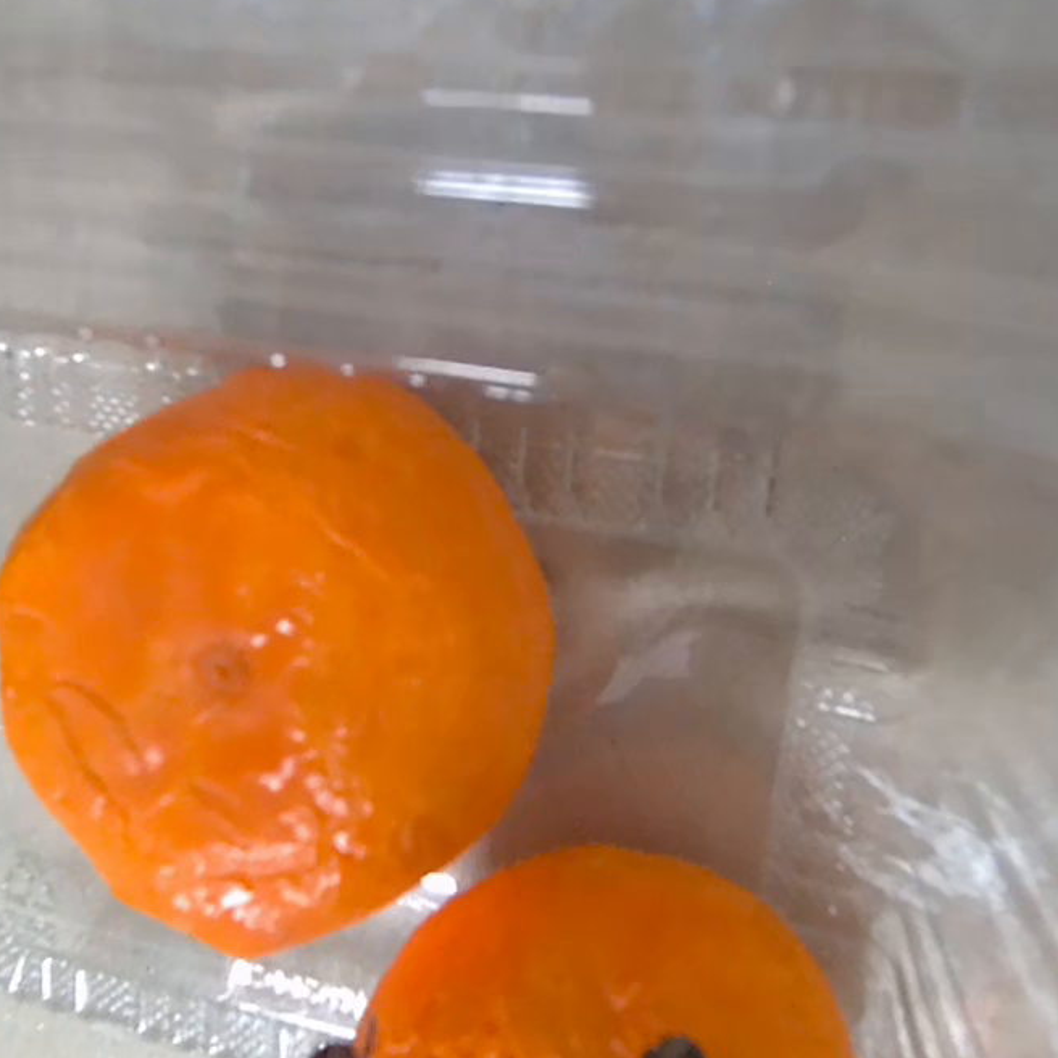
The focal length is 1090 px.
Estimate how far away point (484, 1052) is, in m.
0.107
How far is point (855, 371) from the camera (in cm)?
12.4
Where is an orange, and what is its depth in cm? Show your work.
Location: (268, 594)
Endpoints: (49, 807), (503, 497)
Size in pixels = sqrt((503 - 49)^2 + (807 - 497)^2) = 550 px
True size: about 5.6 cm
Distance from the camera = focal length * true size / size in pixels = 1090 * 5.6 / 550 = 11.1 cm
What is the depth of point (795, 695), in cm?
13.3
